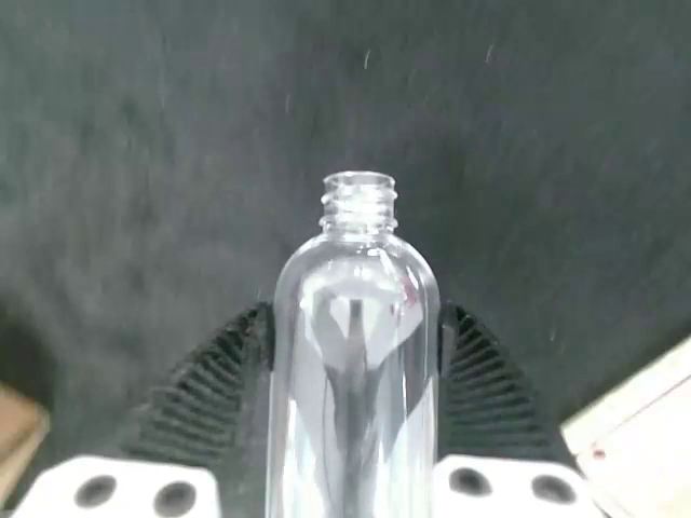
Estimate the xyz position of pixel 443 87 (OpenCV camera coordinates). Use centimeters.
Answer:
(2.9, -4.6, 13.7)

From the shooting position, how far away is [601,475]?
16.8cm

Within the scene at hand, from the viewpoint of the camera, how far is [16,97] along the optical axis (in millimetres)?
146

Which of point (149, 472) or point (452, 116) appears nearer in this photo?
point (149, 472)

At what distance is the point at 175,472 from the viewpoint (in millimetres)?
79

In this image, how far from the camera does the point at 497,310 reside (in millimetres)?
157

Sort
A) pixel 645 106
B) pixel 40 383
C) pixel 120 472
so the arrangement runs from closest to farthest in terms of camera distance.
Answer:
pixel 120 472 < pixel 645 106 < pixel 40 383

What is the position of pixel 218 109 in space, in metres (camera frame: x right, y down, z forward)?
(-0.035, -0.042, 0.143)

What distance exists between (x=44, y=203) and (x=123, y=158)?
0.032 m

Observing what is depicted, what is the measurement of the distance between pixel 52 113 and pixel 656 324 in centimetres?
19.7

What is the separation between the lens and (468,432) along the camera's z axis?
0.089 m

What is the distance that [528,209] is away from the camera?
5.78 inches

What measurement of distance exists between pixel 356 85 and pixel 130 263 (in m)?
0.092

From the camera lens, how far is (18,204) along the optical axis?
0.516 ft

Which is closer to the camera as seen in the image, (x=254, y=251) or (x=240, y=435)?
(x=240, y=435)

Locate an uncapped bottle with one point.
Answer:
(358, 270)

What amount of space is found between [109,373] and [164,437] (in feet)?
0.342

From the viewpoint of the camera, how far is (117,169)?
0.497 feet
